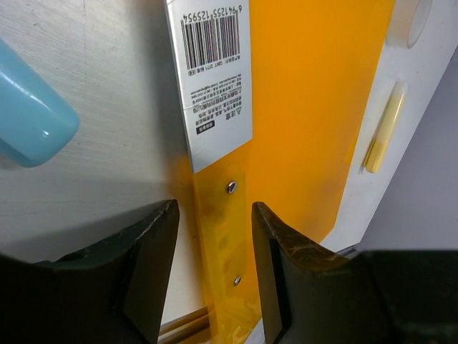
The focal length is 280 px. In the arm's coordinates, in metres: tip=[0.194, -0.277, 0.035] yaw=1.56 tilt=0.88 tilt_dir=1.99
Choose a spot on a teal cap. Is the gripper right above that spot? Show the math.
Teal cap: at (32, 115)
Spot straight below the gripper: (207, 202)
Error right in the picture ≈ -0.065 m
Error up in the picture ≈ 0.067 m
Picture right, in the arm's axes = (cos(yaw), sin(yaw)) = (cos(1.56), sin(1.56)) = (0.011, 1.000)
Picture up, in the arm's axes = (-sin(yaw), cos(yaw)) = (-1.000, 0.011)
Move = error right · picture right + error up · picture up = -0.065 · (0.011, 1.000) + 0.067 · (-1.000, 0.011) = (-0.068, -0.064) m
Target = tip + move = (0.194, -0.277) + (-0.068, -0.064) = (0.126, -0.341) m
Distance to move = √((-0.068)² + (-0.064)²) = 0.093 m
Lined up (within 0.02 m)? 0.093 ≥ 0.02, so no
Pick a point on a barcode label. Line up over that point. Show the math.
Barcode label: at (213, 72)
Spot straight below the gripper: (207, 202)
Error right in the picture ≈ 0.001 m
Error up in the picture ≈ 0.068 m
Picture right, in the arm's axes = (cos(yaw), sin(yaw)) = (cos(1.56), sin(1.56)) = (0.011, 1.000)
Picture up, in the arm's axes = (-sin(yaw), cos(yaw)) = (-1.000, 0.011)
Move = error right · picture right + error up · picture up = 0.001 · (0.011, 1.000) + 0.068 · (-1.000, 0.011) = (-0.068, 0.002) m
Target = tip + move = (0.194, -0.277) + (-0.068, 0.002) = (0.126, -0.275) m
Distance to move = √((-0.068)² + 0.002²) = 0.068 m
Lined up before moving (within 0.02 m)? 0.068 ≥ 0.02, so no
